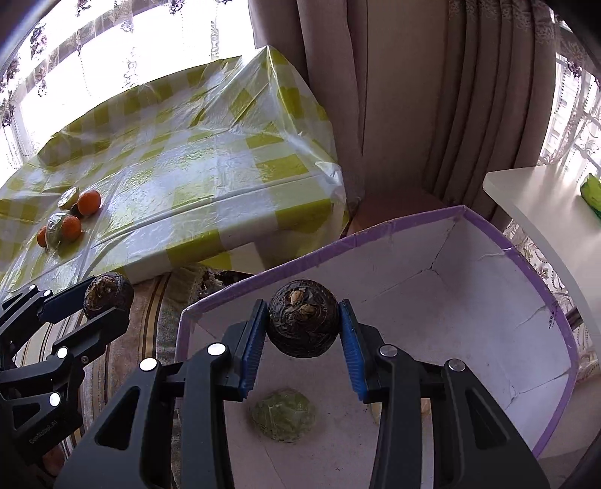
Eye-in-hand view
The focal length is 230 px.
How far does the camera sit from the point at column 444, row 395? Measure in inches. The distance from the camera to the point at column 444, row 395 is 2.3 in.
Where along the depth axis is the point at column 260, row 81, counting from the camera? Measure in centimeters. The estimated depth of the point at column 260, row 81 from the camera is 33.4 cm.
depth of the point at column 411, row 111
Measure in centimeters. The estimated depth of the point at column 411, row 111 from the camera is 55.3 cm.
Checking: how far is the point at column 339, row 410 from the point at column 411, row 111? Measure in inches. In the real scene, the point at column 339, row 410 and the point at column 411, row 111 are separated by 29.1 in, point to point.
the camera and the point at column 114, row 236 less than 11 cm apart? no
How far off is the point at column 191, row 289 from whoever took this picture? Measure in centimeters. Relative to the camera, the point at column 191, row 289 sits at a depth of 25.1 cm.
